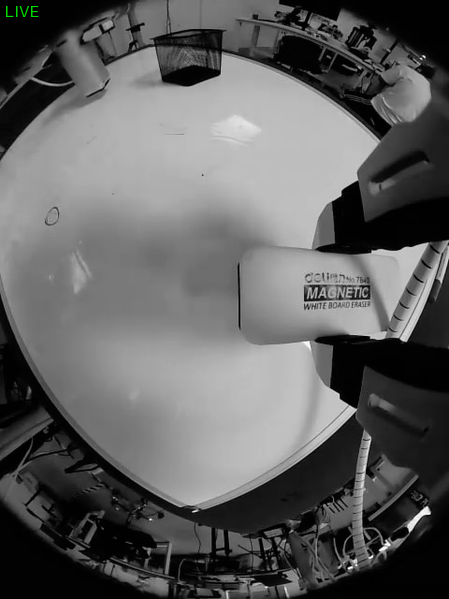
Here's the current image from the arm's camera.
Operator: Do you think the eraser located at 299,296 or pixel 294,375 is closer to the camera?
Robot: I'd say the eraser located at 299,296.
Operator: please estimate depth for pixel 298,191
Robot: Depth: 157 millimeters.
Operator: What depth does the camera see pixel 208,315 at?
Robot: Roughly 150 millimeters from the viewpoint.
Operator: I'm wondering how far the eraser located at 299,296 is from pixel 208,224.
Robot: Roughly 100 millimeters in a straight line.
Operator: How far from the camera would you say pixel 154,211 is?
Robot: 150 millimeters, roughly.
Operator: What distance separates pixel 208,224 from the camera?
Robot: 152 millimeters, roughly.
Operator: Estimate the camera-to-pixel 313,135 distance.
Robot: Estimated at 162 millimeters.
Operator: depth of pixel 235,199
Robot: Its depth is about 154 millimeters.
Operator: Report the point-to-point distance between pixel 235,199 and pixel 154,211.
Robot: Around 71 millimeters.
